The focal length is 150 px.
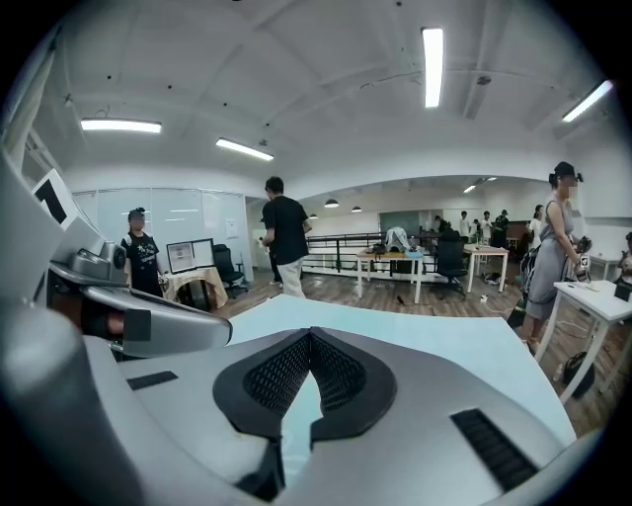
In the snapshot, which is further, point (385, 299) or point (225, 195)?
point (225, 195)

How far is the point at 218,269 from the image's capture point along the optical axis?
8.677 ft

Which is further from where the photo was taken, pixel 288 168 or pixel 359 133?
pixel 288 168

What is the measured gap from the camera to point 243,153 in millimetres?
3012

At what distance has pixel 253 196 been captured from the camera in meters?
3.52

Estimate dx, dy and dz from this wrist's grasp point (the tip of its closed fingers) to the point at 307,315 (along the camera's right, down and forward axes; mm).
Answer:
(-29, 237, 551)

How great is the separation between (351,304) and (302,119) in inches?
140.66

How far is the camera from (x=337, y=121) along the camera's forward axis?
2.53 m

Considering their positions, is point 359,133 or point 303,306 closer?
point 303,306

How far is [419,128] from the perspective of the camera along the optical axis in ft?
6.71

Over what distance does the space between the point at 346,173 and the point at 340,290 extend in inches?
95.45

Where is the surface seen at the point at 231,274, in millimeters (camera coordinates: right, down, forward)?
(-1674, 430, 2746)

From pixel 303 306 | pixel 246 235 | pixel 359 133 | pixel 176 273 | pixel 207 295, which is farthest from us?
pixel 246 235

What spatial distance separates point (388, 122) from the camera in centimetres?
223.2

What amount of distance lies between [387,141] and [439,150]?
1.03 meters

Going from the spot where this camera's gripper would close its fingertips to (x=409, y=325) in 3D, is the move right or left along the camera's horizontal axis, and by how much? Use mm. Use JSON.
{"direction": "right", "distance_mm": 368}

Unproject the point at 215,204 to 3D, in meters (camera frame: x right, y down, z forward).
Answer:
(-2.121, -1.037, 2.762)

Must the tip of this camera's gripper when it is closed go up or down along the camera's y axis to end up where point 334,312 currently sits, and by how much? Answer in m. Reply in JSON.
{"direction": "down", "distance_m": 0.226}

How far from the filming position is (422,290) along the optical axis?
218.2 centimetres

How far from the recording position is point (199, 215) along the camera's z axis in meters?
2.51

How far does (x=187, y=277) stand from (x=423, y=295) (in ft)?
11.46

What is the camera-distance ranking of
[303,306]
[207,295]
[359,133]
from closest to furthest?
[303,306] < [207,295] < [359,133]

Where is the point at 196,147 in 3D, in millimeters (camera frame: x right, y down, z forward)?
(-2478, -2182, 2222)

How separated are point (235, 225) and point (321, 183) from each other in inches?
87.30

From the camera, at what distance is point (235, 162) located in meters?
3.01

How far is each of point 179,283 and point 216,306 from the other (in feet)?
2.60

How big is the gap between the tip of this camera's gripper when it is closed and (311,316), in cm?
58.9
